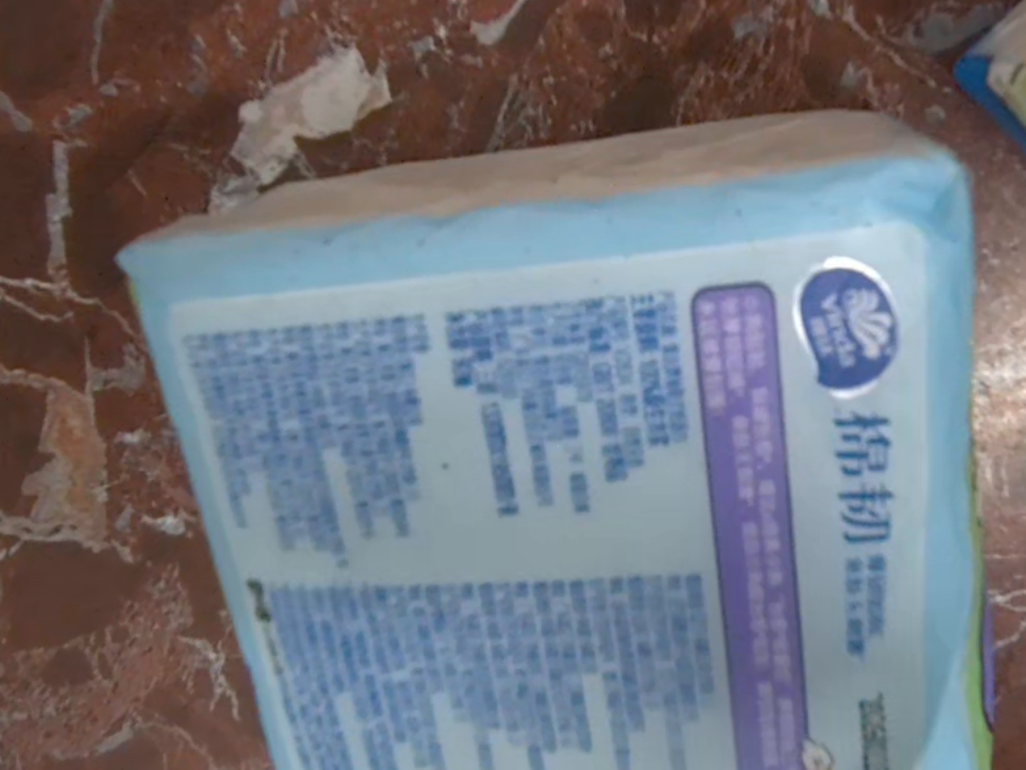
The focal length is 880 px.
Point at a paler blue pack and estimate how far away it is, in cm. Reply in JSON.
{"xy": [580, 516], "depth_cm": 10.2}
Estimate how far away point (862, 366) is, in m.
0.095
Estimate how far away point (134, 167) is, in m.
0.163
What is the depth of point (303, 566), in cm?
11.0
